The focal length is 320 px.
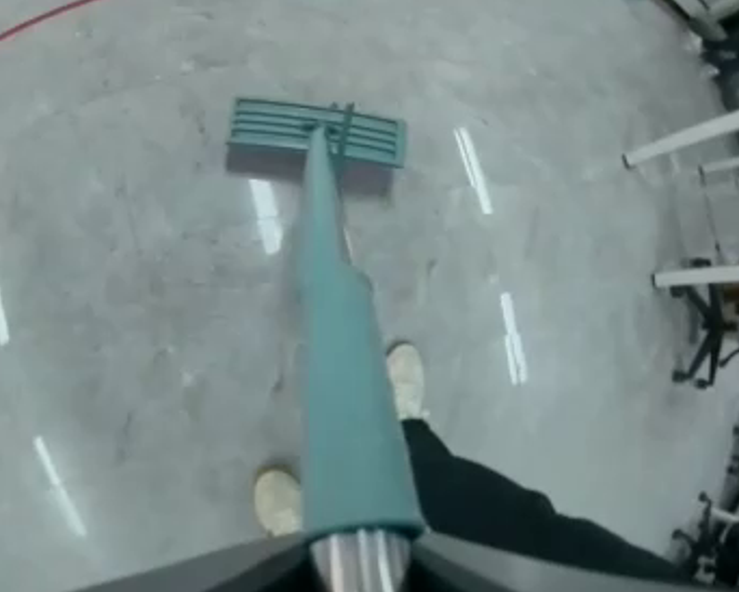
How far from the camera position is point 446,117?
0.820 metres

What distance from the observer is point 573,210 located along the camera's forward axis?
3.143ft

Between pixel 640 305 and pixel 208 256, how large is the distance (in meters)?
1.411

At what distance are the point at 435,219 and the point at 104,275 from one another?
0.702 m

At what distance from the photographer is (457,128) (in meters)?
0.827

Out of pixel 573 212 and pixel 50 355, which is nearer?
pixel 50 355

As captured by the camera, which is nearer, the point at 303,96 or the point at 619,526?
the point at 303,96

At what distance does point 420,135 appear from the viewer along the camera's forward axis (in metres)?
0.783

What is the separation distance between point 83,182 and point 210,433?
0.567 meters

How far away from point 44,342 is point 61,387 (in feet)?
0.314

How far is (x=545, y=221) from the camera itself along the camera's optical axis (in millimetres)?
902

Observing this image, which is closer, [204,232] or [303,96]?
[204,232]

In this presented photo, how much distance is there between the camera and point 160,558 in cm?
45.8

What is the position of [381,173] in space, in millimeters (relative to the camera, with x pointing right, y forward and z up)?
(28, 733, 272)

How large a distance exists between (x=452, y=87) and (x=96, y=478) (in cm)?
125.4

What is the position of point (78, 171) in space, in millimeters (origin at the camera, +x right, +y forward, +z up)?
(-561, 514, 284)

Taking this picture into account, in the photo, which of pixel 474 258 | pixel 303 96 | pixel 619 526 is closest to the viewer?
pixel 303 96

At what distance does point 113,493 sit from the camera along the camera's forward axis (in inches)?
17.81

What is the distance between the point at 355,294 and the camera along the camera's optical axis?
133mm

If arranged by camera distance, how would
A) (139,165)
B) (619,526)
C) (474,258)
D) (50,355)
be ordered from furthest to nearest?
(619,526) > (474,258) > (139,165) > (50,355)

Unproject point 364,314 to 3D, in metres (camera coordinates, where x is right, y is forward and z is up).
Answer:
(-0.002, 0.126, -0.007)

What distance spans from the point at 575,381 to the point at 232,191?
3.422 feet

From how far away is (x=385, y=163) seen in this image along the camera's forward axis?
0.635 m
